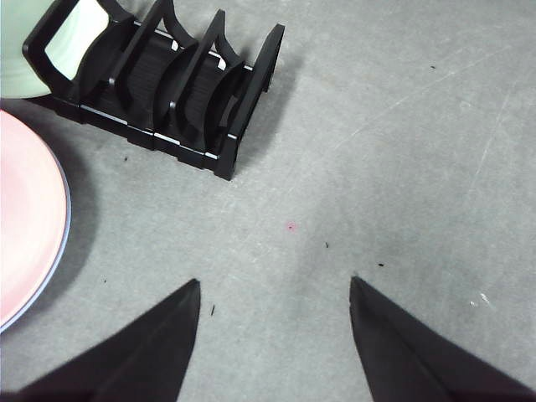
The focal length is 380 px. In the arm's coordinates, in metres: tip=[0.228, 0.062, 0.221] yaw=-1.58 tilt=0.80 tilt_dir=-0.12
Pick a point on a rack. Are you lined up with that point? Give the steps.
Rack: at (177, 93)
Going straight down, the gripper lands at: (244, 338)
Error right in the picture ≈ -0.061 m
Error up in the picture ≈ 0.163 m
Picture right, in the arm's axes = (cos(yaw), sin(yaw)) = (cos(-1.58), sin(-1.58)) = (-0.009, -1.000)
Picture up, in the arm's axes = (-sin(yaw), cos(yaw)) = (1.000, -0.009)
Move = error right · picture right + error up · picture up = -0.061 · (-0.009, -1.000) + 0.163 · (1.000, -0.009) = (0.164, 0.060) m
Goal = tip + move = (0.228, 0.062) + (0.164, 0.060) = (0.392, 0.122) m
Distance to move = √(0.164² + 0.060²) = 0.175 m
Lined up (within 0.02 m)? 0.175 ≥ 0.02, so no
